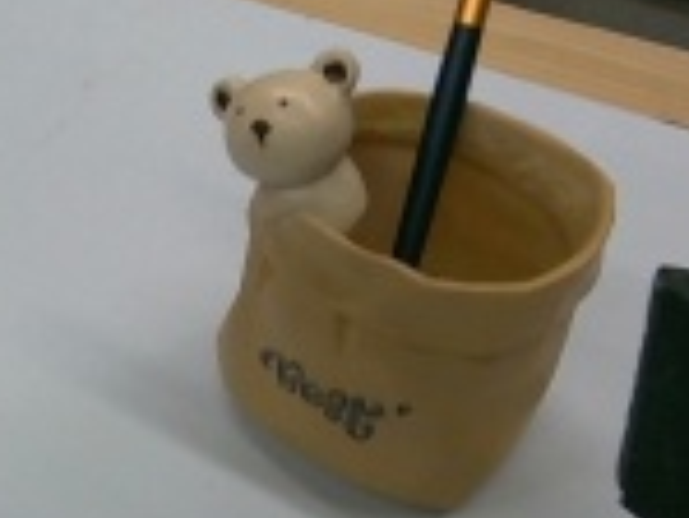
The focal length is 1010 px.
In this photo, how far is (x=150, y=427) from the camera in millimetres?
269

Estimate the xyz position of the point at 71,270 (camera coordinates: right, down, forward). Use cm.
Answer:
(-8.7, 0.4, 31.2)

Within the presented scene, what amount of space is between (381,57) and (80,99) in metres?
0.124

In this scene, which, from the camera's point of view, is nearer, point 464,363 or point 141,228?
point 464,363

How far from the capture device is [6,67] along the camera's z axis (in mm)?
401

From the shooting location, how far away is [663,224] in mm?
358

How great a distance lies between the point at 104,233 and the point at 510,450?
0.146 meters

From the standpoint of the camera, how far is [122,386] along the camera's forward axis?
0.914 feet

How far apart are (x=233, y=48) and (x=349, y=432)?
22.7cm

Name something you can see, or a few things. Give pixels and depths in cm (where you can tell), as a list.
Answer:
- brush (464, 20)
- cup (413, 358): 22.4 cm

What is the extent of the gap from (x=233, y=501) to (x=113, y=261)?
0.324 ft

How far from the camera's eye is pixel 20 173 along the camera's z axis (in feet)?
1.142

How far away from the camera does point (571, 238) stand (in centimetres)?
24.6

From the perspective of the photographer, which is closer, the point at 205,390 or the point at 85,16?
the point at 205,390

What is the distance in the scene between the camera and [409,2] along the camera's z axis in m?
0.505

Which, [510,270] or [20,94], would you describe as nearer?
[510,270]

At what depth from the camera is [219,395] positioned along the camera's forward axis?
281 mm

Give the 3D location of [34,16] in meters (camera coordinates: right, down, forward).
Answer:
(-0.138, -0.110, 0.433)
